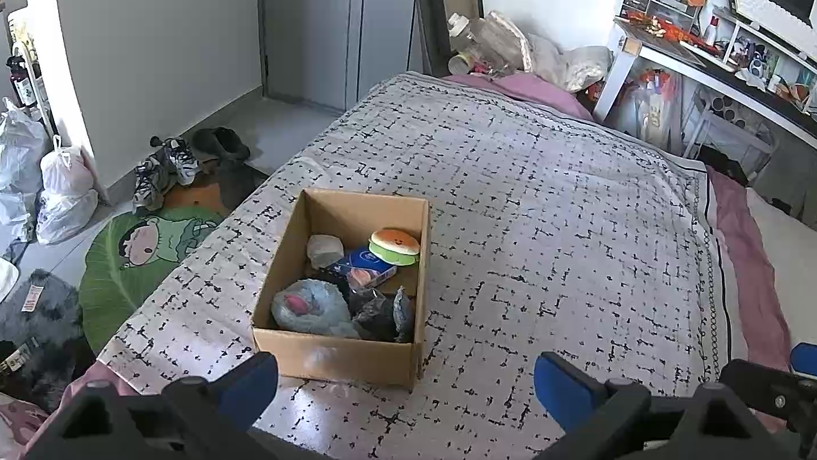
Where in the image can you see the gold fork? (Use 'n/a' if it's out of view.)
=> n/a
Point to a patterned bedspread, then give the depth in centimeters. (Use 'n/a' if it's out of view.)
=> [556, 228], 58.7 cm
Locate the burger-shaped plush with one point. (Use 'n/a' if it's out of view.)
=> [393, 245]
